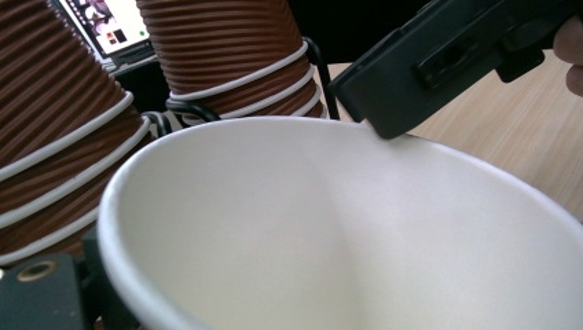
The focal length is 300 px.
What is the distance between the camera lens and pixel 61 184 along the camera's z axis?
0.357 ft

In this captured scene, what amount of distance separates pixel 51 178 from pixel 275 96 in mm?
101

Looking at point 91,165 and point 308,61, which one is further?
point 308,61

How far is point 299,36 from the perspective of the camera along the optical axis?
0.553 ft

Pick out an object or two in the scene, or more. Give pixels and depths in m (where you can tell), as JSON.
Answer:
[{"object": "lit screen", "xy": [109, 26], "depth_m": 1.634}, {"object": "cup", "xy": [330, 233]}]

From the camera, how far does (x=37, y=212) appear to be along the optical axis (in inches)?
4.21

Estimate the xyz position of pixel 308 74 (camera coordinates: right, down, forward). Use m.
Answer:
(0.011, -0.052, 0.173)

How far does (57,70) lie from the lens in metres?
0.108

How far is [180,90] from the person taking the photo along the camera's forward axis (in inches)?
6.26

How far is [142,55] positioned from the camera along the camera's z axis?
63.55 inches

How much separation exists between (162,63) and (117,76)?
0.865 meters

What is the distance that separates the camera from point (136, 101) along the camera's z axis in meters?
0.947

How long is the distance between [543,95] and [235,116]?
1.013 ft

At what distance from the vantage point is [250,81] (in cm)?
14.8

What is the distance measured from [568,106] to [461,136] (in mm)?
93

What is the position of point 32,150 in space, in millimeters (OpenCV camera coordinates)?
(-89, -5, 102)

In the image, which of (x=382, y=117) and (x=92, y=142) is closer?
(x=382, y=117)

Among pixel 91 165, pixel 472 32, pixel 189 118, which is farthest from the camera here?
pixel 189 118
